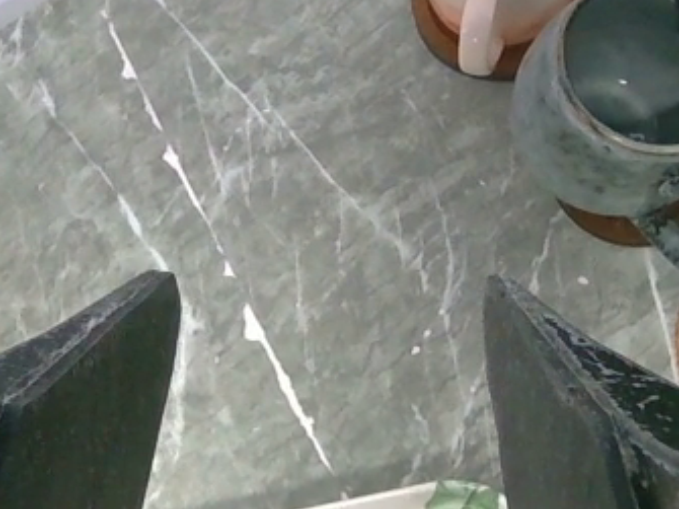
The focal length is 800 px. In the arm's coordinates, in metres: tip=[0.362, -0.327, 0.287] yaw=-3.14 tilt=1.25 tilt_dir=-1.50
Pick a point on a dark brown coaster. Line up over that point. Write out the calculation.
Dark brown coaster: at (440, 41)
Going straight down, the gripper lands at: (476, 431)
Error right in the picture ~ -0.010 m
Error up in the picture ~ 0.214 m
Picture right, in the arm's axes = (cos(yaw), sin(yaw)) = (cos(-3.14), sin(-3.14)) = (-1.000, -0.002)
Picture up, in the arm's axes = (-sin(yaw), cos(yaw)) = (0.002, -1.000)
Move = error right * picture right + error up * picture up = -0.010 * (-1.000, -0.002) + 0.214 * (0.002, -1.000) = (0.010, -0.214) m
Target = tip + move = (0.362, -0.327) + (0.010, -0.214) = (0.372, -0.541) m
Length of the move = sqrt(0.010**2 + (-0.214)**2) = 0.214 m
Lined up before the move (within 0.02 m)? 0.214 >= 0.02, so no
